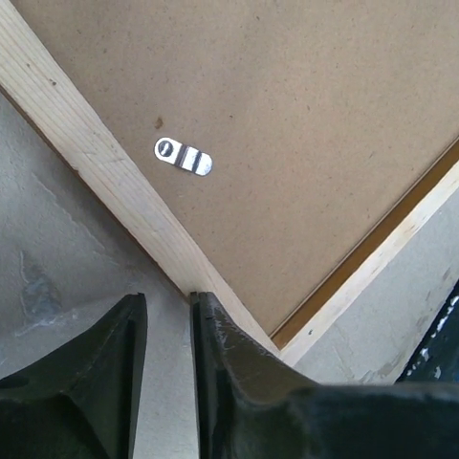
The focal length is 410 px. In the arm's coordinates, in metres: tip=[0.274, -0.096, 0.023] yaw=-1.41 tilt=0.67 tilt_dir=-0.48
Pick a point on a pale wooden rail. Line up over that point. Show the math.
Pale wooden rail: pixel (97, 168)
Where the gripper would land: (153, 284)
Gap right in the picture ≈ -0.024 m
Gap up in the picture ≈ 0.050 m
Picture right, in the arm's axes = (cos(yaw), sin(yaw)) = (cos(-1.41), sin(-1.41)) = (0.160, -0.987)
Picture up, in the arm's axes = (-sin(yaw), cos(yaw)) = (0.987, 0.160)
Move = gap right · picture right + gap up · picture up = -0.024 · (0.160, -0.987) + 0.050 · (0.987, 0.160) = (0.046, 0.032) m
Target = tip + move = (0.274, -0.096) + (0.046, 0.032) = (0.320, -0.064) m
Length of the move = √(0.046² + 0.032²) = 0.056 m
Lined up before moving (within 0.02 m)? 0.056 ≥ 0.02, so no
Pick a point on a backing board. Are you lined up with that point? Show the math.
Backing board: pixel (335, 115)
Where the gripper would land: (153, 284)
Gap right in the picture ≈ 0.079 m
Gap up in the picture ≈ 0.064 m
Picture right, in the arm's axes = (cos(yaw), sin(yaw)) = (cos(-1.41), sin(-1.41)) = (0.160, -0.987)
Picture up, in the arm's axes = (-sin(yaw), cos(yaw)) = (0.987, 0.160)
Move = gap right · picture right + gap up · picture up = 0.079 · (0.160, -0.987) + 0.064 · (0.987, 0.160) = (0.076, -0.068) m
Target = tip + move = (0.274, -0.096) + (0.076, -0.068) = (0.350, -0.164) m
Length of the move = √(0.076² + (-0.068)²) = 0.102 m
Lined up (within 0.02 m)? 0.102 ≥ 0.02, so no
